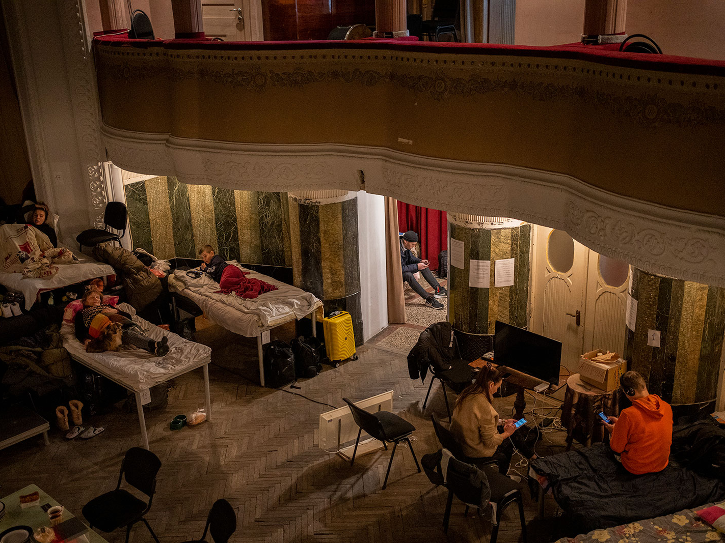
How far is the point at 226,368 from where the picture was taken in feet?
33.1

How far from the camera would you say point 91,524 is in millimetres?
6149

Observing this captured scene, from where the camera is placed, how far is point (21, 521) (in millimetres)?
5861

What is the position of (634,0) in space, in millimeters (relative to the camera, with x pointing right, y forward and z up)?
(2712, 7123, 2708)

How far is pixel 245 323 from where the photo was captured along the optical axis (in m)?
9.23

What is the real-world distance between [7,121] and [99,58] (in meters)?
3.79

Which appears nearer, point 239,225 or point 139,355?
point 139,355

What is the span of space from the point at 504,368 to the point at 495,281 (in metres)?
1.25

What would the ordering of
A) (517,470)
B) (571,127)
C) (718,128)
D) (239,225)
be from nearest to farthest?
(718,128)
(571,127)
(517,470)
(239,225)

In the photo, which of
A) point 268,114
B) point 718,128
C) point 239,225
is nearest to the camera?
point 718,128

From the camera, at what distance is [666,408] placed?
6.52 m

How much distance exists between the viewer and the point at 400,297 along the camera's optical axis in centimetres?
1129

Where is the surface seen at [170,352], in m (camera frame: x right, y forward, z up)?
(-2.25, 8.33, -0.95)

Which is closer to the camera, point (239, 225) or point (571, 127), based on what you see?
point (571, 127)

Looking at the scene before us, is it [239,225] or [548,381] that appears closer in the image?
[548,381]

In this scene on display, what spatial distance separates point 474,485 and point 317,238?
468 centimetres

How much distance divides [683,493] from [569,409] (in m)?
1.77

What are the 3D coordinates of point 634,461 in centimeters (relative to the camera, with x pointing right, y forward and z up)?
(251, 659, -176)

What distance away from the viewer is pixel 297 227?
10043mm

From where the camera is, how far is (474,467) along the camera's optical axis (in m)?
6.17

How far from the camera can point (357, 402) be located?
25.3ft

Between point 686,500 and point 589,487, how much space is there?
0.83 metres

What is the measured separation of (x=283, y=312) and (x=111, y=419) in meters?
2.53
